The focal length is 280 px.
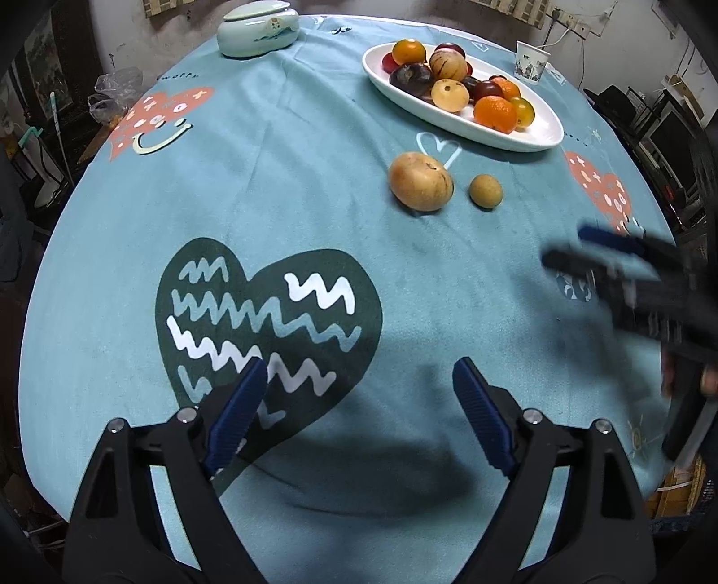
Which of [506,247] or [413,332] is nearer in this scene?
[413,332]

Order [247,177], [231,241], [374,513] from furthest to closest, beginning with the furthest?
[247,177], [231,241], [374,513]

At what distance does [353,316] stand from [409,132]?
0.178m

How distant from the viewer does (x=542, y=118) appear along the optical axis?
0.828ft

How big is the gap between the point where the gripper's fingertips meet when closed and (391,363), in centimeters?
2.2

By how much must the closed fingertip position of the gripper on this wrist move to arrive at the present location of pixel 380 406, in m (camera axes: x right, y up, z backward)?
(0.011, -0.028, -0.002)

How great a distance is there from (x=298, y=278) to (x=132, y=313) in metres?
0.118

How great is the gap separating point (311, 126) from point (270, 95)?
0.270ft

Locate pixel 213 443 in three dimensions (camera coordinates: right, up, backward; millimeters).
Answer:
(-42, -46, -62)

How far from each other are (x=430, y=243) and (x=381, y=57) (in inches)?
10.64

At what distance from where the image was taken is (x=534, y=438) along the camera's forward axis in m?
0.061

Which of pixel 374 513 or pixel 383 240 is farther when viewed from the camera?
pixel 383 240

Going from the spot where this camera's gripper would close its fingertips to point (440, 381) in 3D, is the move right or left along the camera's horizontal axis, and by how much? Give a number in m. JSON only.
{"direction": "right", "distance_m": 0.045}

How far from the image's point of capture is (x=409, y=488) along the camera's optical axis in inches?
4.54

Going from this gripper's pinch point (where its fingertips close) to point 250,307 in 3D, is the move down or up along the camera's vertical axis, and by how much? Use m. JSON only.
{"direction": "up", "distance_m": 0.022}

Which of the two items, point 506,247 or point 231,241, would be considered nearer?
point 231,241

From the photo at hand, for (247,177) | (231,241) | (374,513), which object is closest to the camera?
(374,513)

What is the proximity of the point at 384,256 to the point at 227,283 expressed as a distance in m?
0.096

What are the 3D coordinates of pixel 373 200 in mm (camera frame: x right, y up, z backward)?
(10, 58, -184)

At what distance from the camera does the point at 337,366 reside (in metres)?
0.138

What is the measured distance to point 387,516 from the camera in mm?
108

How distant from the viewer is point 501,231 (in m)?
0.189

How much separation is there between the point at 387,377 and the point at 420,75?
0.272 metres

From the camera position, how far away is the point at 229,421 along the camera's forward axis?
0.075 m

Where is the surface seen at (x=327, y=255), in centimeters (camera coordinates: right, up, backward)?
(-1.9, 1.8, -16.3)

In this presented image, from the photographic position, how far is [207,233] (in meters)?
0.162

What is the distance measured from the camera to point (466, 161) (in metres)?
0.213
